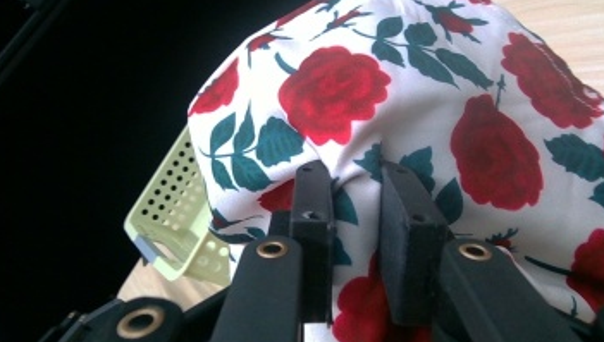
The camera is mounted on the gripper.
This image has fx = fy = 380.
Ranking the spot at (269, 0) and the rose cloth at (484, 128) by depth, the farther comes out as the spot at (269, 0).
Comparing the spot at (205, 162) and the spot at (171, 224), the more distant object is the spot at (171, 224).
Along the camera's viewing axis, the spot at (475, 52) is 11.2 centimeters out.
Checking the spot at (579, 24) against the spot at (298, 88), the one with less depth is the spot at (298, 88).
